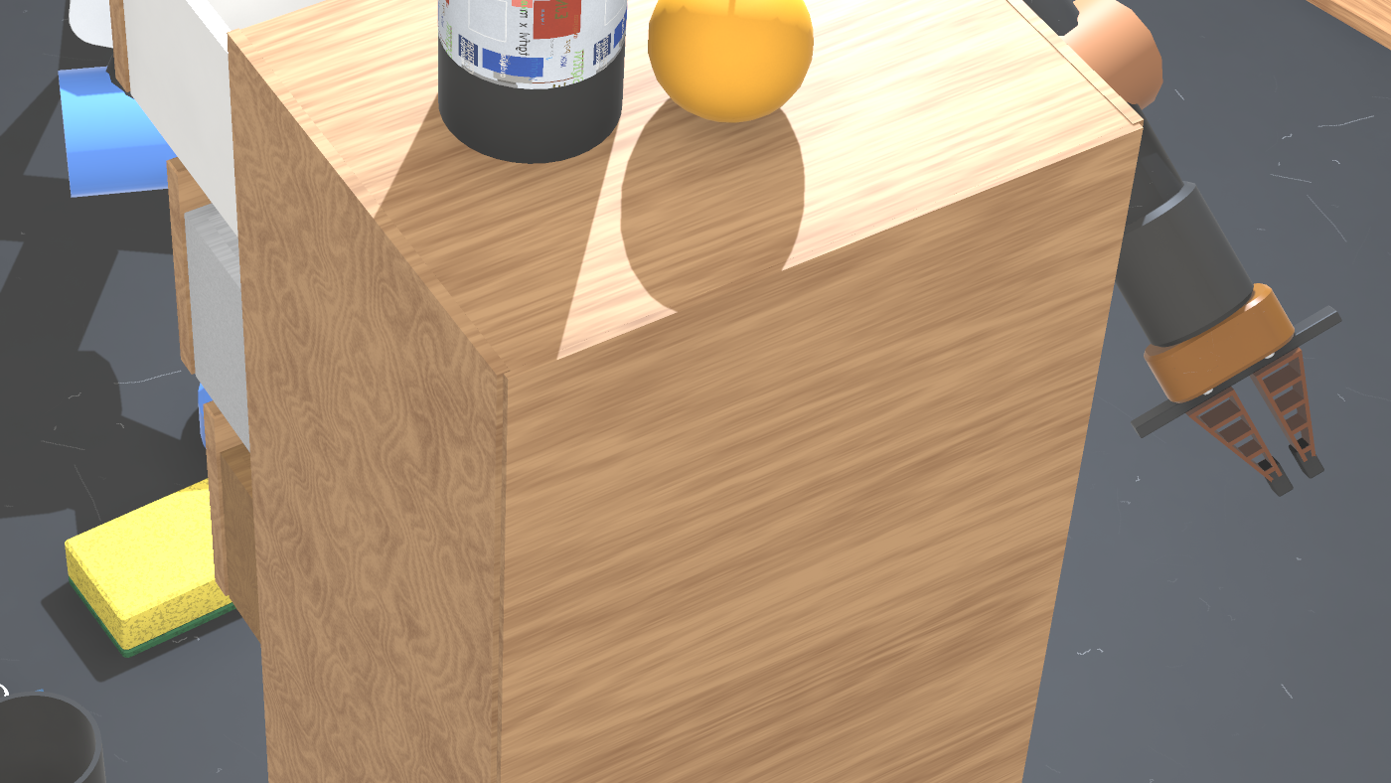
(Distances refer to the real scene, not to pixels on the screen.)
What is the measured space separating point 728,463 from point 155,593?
1.971 feet

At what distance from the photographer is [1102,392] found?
7.191 feet

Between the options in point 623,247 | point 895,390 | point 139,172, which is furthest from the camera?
point 139,172

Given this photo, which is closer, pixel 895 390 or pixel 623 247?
pixel 623 247

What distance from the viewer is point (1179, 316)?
1.714 meters

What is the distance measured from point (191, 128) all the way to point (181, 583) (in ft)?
1.441

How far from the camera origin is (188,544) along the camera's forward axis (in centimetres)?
202.2

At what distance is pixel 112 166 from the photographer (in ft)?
6.511

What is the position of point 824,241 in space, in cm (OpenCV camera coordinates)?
(5.1, -6.0, 143.6)

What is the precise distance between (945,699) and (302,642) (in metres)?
0.308

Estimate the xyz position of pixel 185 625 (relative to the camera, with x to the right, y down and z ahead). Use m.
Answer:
(-0.286, 0.131, 2.020)

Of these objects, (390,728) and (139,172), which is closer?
(390,728)

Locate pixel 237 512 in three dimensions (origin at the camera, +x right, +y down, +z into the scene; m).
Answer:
(-0.226, 0.060, 1.781)

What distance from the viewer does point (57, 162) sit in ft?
7.508

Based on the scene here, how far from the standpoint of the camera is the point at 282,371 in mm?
1603

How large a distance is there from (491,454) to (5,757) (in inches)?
23.23

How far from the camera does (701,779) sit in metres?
1.640

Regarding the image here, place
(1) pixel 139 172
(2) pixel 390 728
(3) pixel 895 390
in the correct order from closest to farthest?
(3) pixel 895 390 < (2) pixel 390 728 < (1) pixel 139 172

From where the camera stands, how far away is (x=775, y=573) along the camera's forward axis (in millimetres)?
1562

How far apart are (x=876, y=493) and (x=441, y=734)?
0.220 metres

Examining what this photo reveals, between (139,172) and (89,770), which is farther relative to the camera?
(139,172)

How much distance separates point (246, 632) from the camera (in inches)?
79.75

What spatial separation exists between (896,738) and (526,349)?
0.406 m
